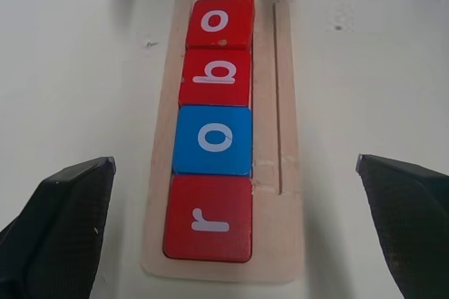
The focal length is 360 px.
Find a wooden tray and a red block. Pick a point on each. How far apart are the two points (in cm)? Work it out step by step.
Wooden tray: pixel (276, 262), depth ≈ 11.5 cm
Red block: pixel (209, 215), depth ≈ 11.7 cm
Difference across the image ≈ 2.6 cm
Depth difference = 11.7 − 11.5 = 0.2 cm
Straight-line distance = √(difference across the image² + depth difference²) = √(2.6² + 0.2²) = 2.6 cm
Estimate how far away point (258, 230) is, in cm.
11.7
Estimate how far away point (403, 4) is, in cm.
17.1
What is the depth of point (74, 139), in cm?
14.7
